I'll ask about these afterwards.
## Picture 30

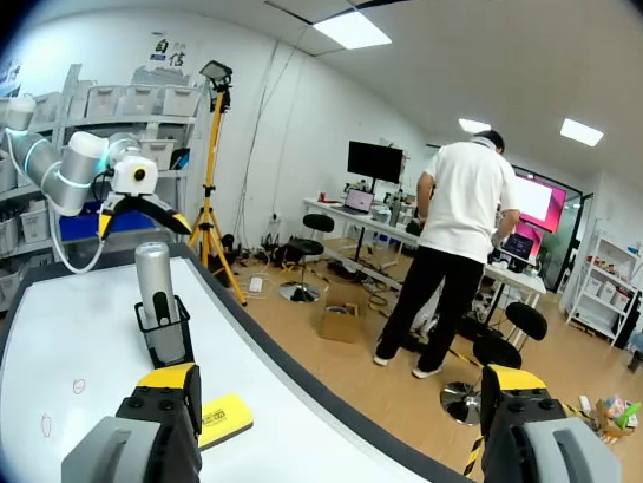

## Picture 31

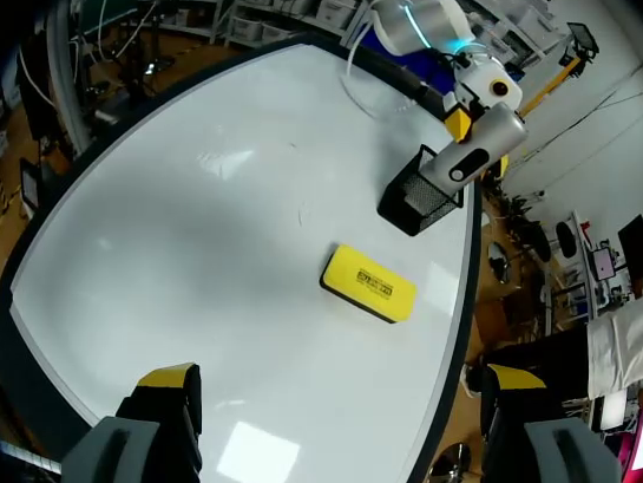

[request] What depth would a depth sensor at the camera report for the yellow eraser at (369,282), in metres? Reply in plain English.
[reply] 0.27 meters, roughly.
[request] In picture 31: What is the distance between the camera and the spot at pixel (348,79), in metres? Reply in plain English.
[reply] About 0.51 meters.
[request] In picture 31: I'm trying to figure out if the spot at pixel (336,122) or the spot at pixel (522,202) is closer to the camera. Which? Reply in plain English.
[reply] The spot at pixel (336,122) is closest.
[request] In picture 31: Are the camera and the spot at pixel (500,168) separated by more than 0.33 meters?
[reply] No.
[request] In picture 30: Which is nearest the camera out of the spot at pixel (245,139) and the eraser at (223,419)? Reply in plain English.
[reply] The eraser at (223,419) is closer to the camera.
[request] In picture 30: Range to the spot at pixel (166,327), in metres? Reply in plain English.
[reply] About 0.27 meters.
